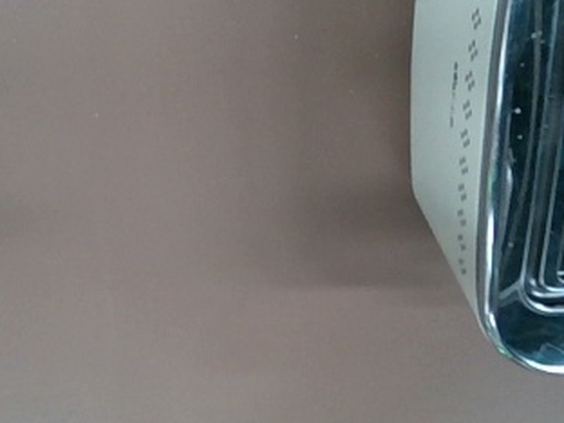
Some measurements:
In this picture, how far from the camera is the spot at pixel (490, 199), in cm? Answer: 30.6
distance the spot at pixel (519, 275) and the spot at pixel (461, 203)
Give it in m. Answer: 0.045
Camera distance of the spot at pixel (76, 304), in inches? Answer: 20.5
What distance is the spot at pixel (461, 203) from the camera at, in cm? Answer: 34.3
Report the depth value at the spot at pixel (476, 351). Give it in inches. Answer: 21.7
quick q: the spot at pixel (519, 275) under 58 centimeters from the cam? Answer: Yes.
